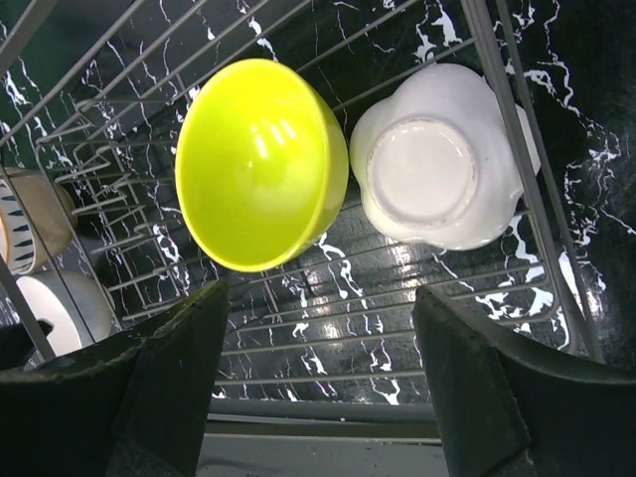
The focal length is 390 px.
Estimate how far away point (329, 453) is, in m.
0.371
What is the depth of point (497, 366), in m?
0.079
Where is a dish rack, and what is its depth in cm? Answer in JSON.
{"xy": [91, 148], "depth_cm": 39.0}
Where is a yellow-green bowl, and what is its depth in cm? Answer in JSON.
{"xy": [263, 158], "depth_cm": 24.6}
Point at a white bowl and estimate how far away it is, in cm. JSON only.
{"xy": [435, 173], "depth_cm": 18.1}
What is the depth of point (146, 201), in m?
0.378
